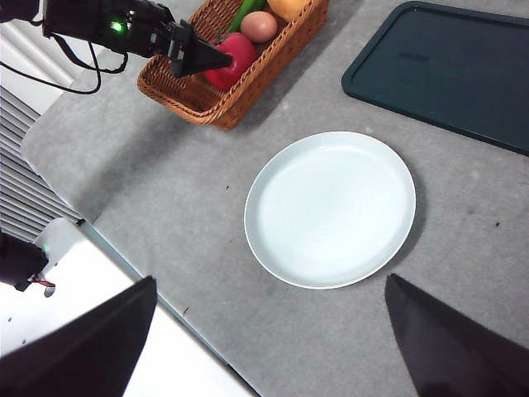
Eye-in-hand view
Could the gripper sweep through the whole left half of the photo and hit the part of the dark tray at (x=445, y=66)? no
Which way should a virtual pan shift the view, right or left, so that the dark tray at (x=445, y=66) drifts toward the edge? left
